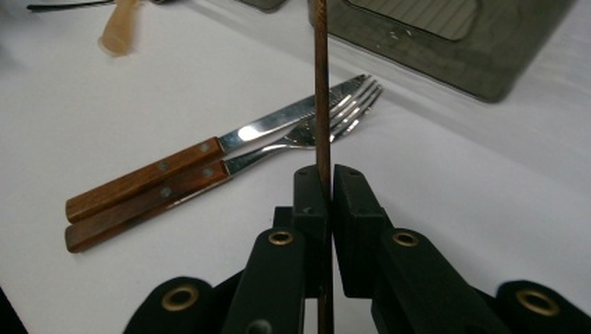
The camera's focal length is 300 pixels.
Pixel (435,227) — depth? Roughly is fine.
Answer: roughly 15 cm
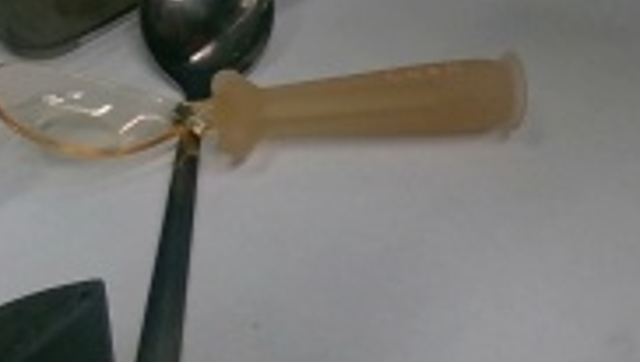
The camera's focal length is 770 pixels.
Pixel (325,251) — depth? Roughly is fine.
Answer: roughly 18 cm
